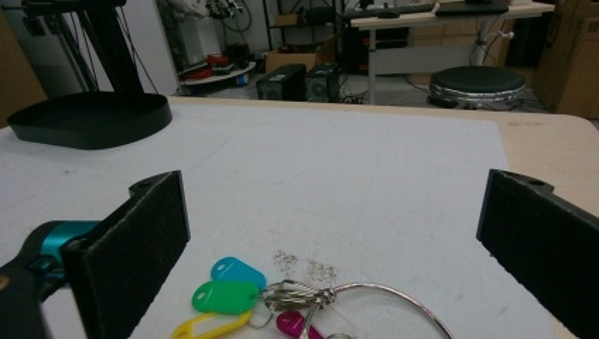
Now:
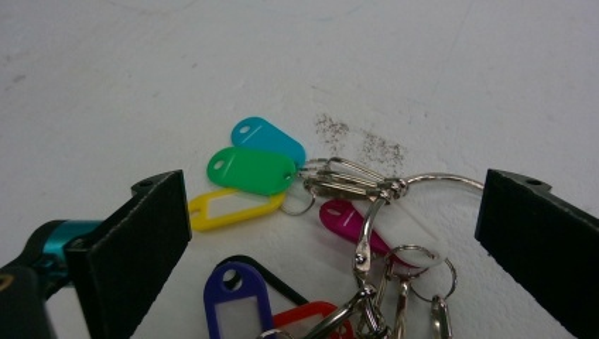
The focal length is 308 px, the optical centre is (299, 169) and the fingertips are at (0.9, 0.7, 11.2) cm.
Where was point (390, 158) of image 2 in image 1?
[327, 277]
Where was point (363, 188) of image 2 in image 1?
[305, 298]
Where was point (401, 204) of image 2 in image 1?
[334, 308]
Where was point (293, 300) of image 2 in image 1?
out of view
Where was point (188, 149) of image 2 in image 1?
[177, 286]
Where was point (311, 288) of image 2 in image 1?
out of view
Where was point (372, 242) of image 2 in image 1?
[311, 335]
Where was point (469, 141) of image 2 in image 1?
[380, 258]
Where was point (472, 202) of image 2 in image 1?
[385, 302]
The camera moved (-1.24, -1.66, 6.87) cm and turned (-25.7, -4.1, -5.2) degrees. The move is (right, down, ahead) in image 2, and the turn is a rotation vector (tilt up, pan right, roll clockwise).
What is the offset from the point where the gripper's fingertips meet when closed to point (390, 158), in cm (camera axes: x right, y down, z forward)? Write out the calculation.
Match in image 1: (327, 277)
Lens distortion: small
Without the rotation = (327, 277) rotated by (25.7, 4.1, 5.2) degrees = (344, 138)
Shift in x = 344 - 390 = -46 px
Pixels from centre = 344 - 299 = 45 px
Depth = (focal length · move right - pixels from centre · move ahead) / shift = (308 · (-1.24) - 45 · 6.87) / (-46) = (-381.92 - 309.15) / (-46) = -691.07 / (-46) = 15.0 cm
Right of the camera = (x - centre x) · depth / focal length = (390 - 299) · 15.0 / 308 = 4.4 cm
Down from the camera = (y - centre y) · depth / focal length = (158 - 169) · 15.0 / 308 = -0.5 cm
From the fingertips = (right, down, depth) - fingertips = (4.4, -0.5, 15.0) - (0.9, 0.7, 11.2) = (3.5, -1.2, 3.8) cm
Between the fingers? no
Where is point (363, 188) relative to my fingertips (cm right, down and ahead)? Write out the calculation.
Match in image 1: (305, 298)
Lens distortion: small
Without the rotation = (305, 298) rotated by (25.7, 4.1, 5.2) degrees = (321, 154)
Shift in x = 321 - 363 = -42 px
Pixels from centre = 321 - 299 = 22 px
Depth = (focal length · move right - pixels from centre · move ahead) / shift = (308 · (-1.24) - 22 · 6.87) / (-42) = (-381.92 - 151.14) / (-42) = -533.06 / (-42) = 12.7 cm
Right of the camera = (x - centre x) · depth / focal length = (363 - 299) · 12.7 / 308 = 2.6 cm
Down from the camera = (y - centre y) · depth / focal length = (188 - 169) · 12.7 / 308 = 0.8 cm
From the fingertips = (right, down, depth) - fingertips = (2.6, 0.8, 12.7) - (0.9, 0.7, 11.2) = (1.7, 0.1, 1.5) cm
Between the fingers? maybe
